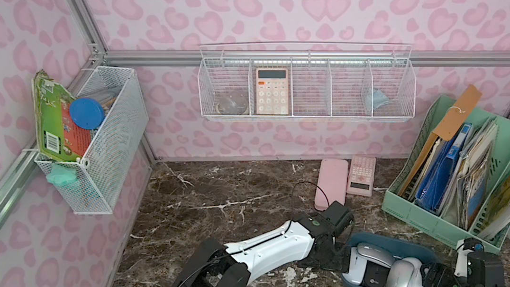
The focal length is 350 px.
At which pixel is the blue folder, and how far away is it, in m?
(435, 178), 0.961 m
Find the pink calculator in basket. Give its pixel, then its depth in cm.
(271, 84), 95.6 cm
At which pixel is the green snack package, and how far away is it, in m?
(58, 137), 0.707 m
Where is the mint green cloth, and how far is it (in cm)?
(61, 175), 64.3 cm
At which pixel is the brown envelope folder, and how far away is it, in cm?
(453, 124), 84.5 cm
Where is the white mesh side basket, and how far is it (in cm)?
(96, 189), 75.3 cm
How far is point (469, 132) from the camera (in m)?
0.973
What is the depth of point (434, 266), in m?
0.803
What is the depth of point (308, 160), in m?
1.231
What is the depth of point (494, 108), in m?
1.116
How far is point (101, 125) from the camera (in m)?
0.764
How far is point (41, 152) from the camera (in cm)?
65.2
